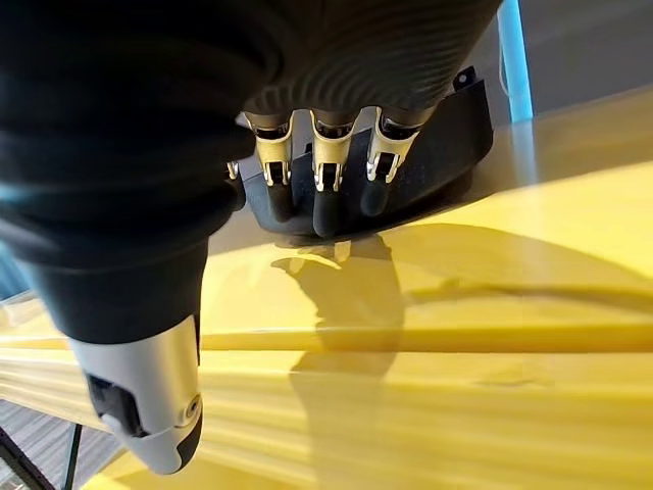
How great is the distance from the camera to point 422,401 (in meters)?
0.082

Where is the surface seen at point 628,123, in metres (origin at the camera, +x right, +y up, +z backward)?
(0.208, 0.091, -0.209)

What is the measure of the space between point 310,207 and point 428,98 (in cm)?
11.6

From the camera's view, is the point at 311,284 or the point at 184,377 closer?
the point at 184,377

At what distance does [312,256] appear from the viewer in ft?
0.583

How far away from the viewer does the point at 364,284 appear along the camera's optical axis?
5.11 inches

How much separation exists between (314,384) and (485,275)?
2.61 inches

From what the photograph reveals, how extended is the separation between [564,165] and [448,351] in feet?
0.495

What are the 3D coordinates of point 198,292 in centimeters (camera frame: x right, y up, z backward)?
(-2.6, -0.7, -7.5)

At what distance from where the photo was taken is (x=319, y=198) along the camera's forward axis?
0.606 feet

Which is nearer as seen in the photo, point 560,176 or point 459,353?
point 459,353

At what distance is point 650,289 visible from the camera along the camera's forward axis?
78 millimetres

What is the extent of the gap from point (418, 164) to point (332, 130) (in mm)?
64

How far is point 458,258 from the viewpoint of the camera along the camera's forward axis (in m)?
0.123

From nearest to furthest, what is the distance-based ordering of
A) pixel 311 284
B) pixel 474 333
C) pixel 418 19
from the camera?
pixel 418 19 → pixel 474 333 → pixel 311 284

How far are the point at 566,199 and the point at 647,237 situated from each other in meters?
0.047

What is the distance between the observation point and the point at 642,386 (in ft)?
0.200

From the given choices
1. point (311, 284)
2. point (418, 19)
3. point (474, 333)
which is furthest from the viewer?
point (311, 284)

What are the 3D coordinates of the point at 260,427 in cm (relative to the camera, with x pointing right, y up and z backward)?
(-1.8, -6.1, -11.8)

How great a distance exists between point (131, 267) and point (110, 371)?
30mm

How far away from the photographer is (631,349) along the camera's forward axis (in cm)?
7.2

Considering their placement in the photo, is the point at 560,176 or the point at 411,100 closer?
the point at 411,100

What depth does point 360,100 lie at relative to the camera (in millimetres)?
90
